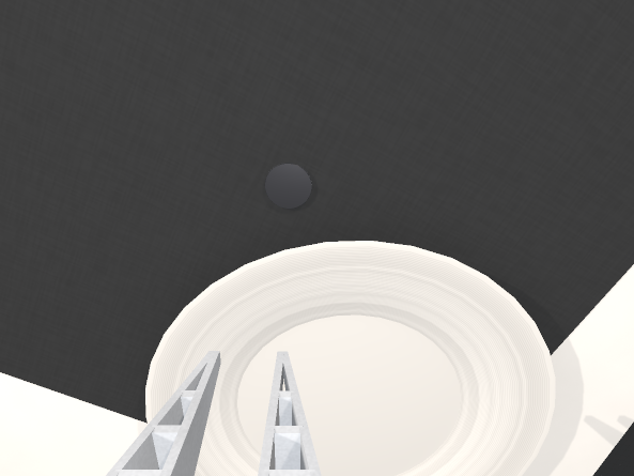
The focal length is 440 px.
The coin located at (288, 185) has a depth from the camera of 0.218 m.
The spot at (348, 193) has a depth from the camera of 0.221 m.
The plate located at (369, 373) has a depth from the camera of 0.263 m.
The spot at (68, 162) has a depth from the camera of 0.216 m.
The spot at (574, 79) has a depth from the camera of 0.199 m.
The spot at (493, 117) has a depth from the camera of 0.206 m.
